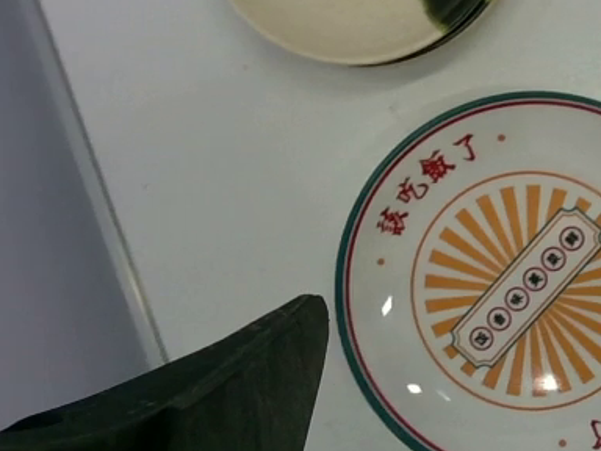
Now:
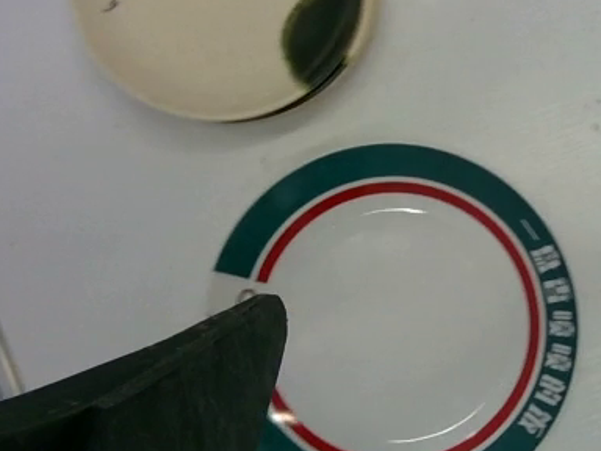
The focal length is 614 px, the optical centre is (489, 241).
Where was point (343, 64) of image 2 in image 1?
[485, 3]
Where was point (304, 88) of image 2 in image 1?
[442, 29]
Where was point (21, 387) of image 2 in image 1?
[155, 329]
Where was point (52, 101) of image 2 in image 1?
[182, 40]
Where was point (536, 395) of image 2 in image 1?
out of view
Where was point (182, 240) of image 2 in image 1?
[308, 190]
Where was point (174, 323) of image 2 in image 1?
[299, 275]
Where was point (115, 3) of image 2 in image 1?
out of view
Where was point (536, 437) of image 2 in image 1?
out of view
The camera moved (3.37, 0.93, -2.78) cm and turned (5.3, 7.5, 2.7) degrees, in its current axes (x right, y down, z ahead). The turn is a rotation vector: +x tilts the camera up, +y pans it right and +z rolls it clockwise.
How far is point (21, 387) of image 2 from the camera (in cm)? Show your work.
Match in image 1: (155, 329)
Lens distortion: too large to triangulate
Depth by eye ≈ 35.2 cm
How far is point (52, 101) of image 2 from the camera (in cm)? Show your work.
Match in image 1: (182, 40)
Lens distortion: too large to triangulate
Depth by eye ≈ 35.3 cm
